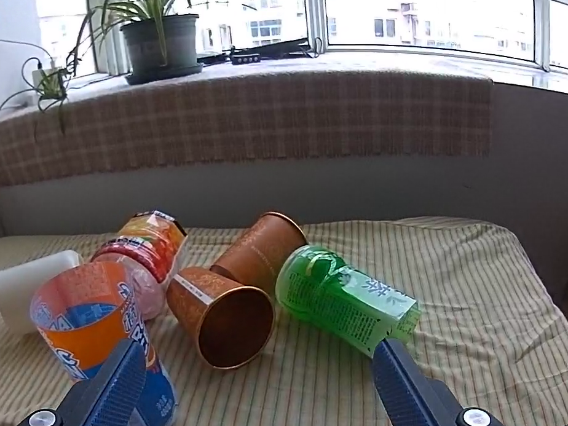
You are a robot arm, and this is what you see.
In the real world, how wide is the green bottle?
=> roughly 2.2 in
distance camera the green bottle
=> roughly 11.3 in
